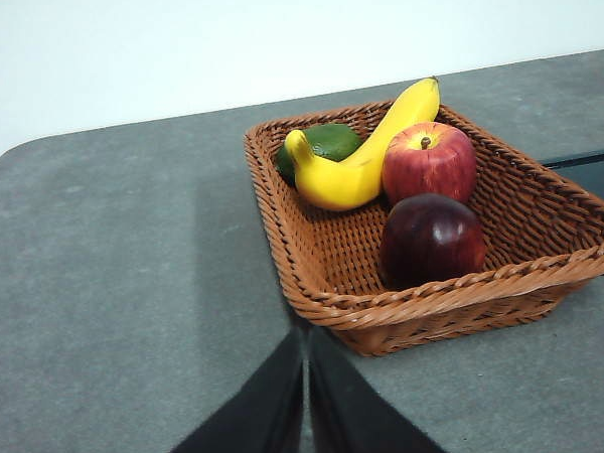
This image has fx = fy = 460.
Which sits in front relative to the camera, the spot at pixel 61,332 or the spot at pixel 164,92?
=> The spot at pixel 61,332 is nearer.
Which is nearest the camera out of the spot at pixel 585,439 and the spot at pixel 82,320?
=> The spot at pixel 585,439, I think.
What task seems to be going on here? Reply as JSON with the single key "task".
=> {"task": "picking or placing fruit in a basket"}
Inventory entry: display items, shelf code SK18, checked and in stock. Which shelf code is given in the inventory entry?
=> The shelf code is SK18.
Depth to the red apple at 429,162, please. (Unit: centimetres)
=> Its depth is about 32.2 cm.
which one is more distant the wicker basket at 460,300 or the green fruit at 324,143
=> The more distant is the green fruit.
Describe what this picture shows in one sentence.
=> A brown woven basket holding a banana, a red apple, a dark red fruit and a green fruit sits on a grey surface.
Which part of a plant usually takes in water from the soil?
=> The roots
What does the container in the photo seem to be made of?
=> Woven wicker
